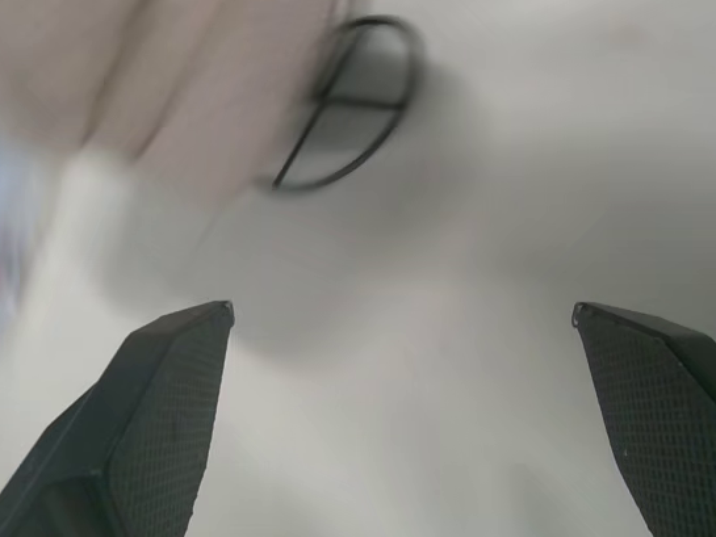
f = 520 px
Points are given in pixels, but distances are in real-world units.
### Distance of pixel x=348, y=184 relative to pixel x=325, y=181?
~1.5 centimeters

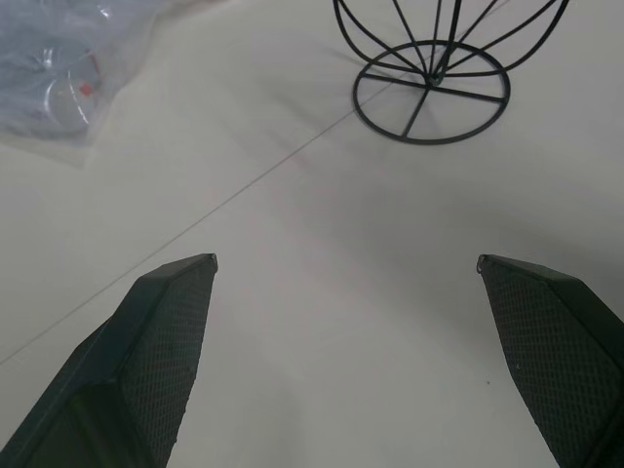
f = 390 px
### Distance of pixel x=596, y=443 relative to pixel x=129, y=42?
~48.6 centimeters

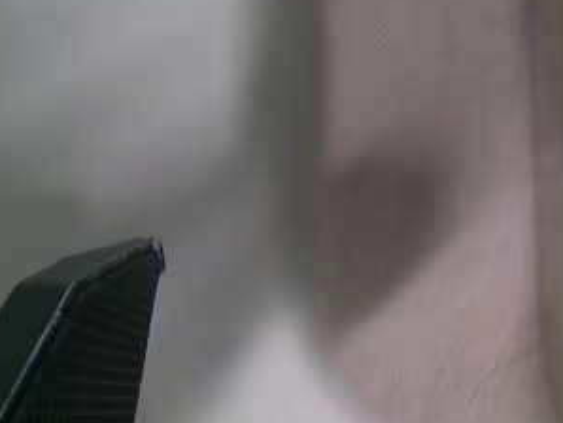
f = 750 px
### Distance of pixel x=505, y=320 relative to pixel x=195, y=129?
~7.4 centimeters

